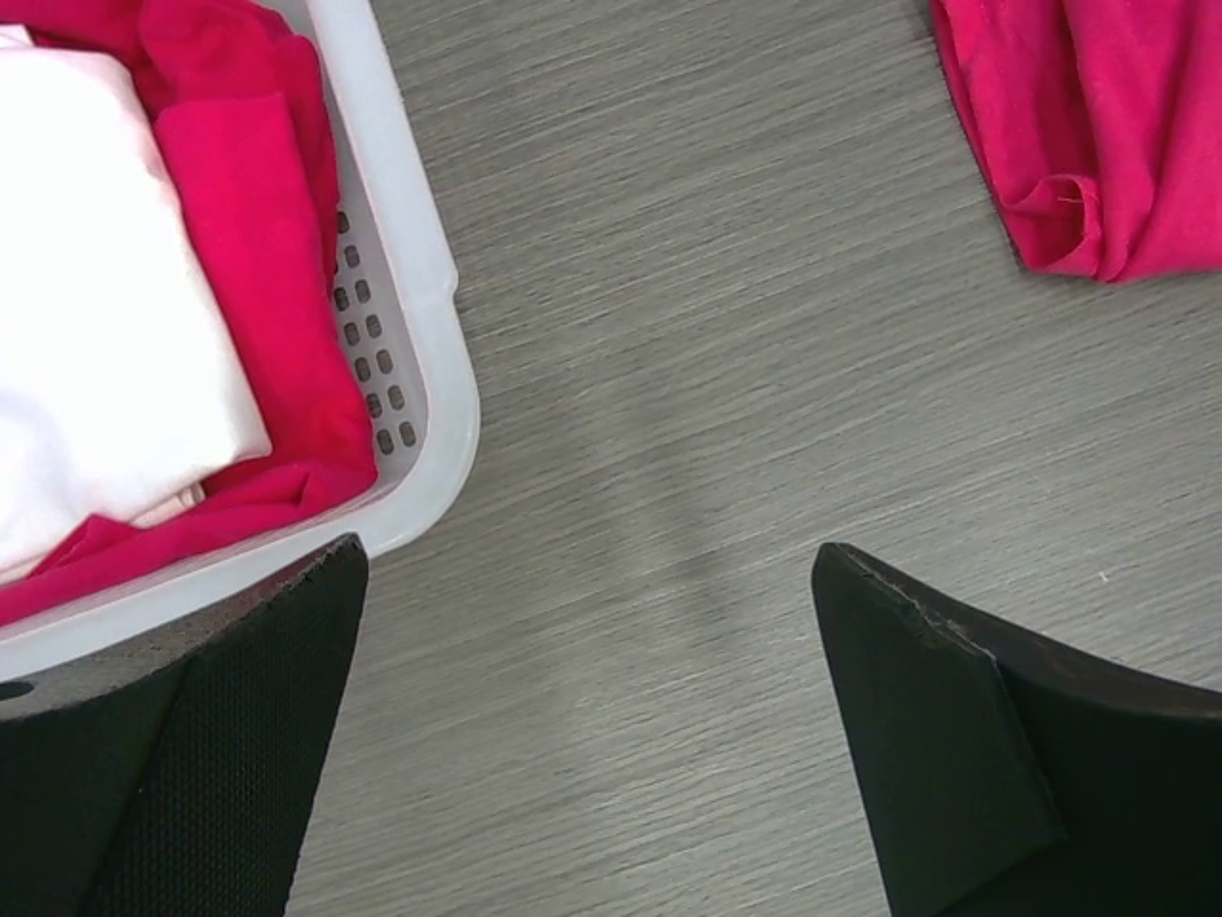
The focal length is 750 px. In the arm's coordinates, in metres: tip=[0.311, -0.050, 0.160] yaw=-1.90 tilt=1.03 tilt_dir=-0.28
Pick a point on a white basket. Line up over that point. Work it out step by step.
White basket: at (396, 281)
Spot straight below the gripper: (631, 565)
Error right in the picture ≈ -0.058 m
Error up in the picture ≈ 0.074 m
Picture right, in the arm's axes = (cos(yaw), sin(yaw)) = (cos(-1.90), sin(-1.90)) = (-0.323, -0.946)
Picture up, in the arm's axes = (-sin(yaw), cos(yaw)) = (0.946, -0.323)
Move = error right * picture right + error up * picture up = -0.058 * (-0.323, -0.946) + 0.074 * (0.946, -0.323) = (0.089, 0.031) m
Target = tip + move = (0.311, -0.050) + (0.089, 0.031) = (0.400, -0.019) m
Length of the move = sqrt(0.089^2 + 0.031^2) = 0.094 m
Lined up before the move (within 0.02 m)? 0.094 >= 0.02, so no
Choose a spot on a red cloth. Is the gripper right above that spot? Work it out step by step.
Red cloth: at (226, 81)
Spot straight below the gripper: (631, 565)
Error right in the picture ≈ -0.144 m
Error up in the picture ≈ 0.174 m
Picture right, in the arm's axes = (cos(yaw), sin(yaw)) = (cos(-1.90), sin(-1.90)) = (-0.323, -0.946)
Picture up, in the arm's axes = (-sin(yaw), cos(yaw)) = (0.946, -0.323)
Move = error right * picture right + error up * picture up = -0.144 * (-0.323, -0.946) + 0.174 * (0.946, -0.323) = (0.211, 0.080) m
Target = tip + move = (0.311, -0.050) + (0.211, 0.080) = (0.522, 0.030) m
Length of the move = sqrt(0.211^2 + 0.080^2) = 0.226 m
Lined up (within 0.02 m)? 0.226 >= 0.02, so no
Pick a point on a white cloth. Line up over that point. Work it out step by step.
White cloth: at (125, 392)
Spot straight below the gripper: (631, 565)
Error right in the picture ≈ -0.167 m
Error up in the picture ≈ 0.057 m
Picture right, in the arm's axes = (cos(yaw), sin(yaw)) = (cos(-1.90), sin(-1.90)) = (-0.323, -0.946)
Picture up, in the arm's axes = (-sin(yaw), cos(yaw)) = (0.946, -0.323)
Move = error right * picture right + error up * picture up = -0.167 * (-0.323, -0.946) + 0.057 * (0.946, -0.323) = (0.108, 0.140) m
Target = tip + move = (0.311, -0.050) + (0.108, 0.140) = (0.419, 0.090) m
Length of the move = sqrt(0.108^2 + 0.140^2) = 0.177 m
Lined up before the move (within 0.02 m)? 0.177 >= 0.02, so no
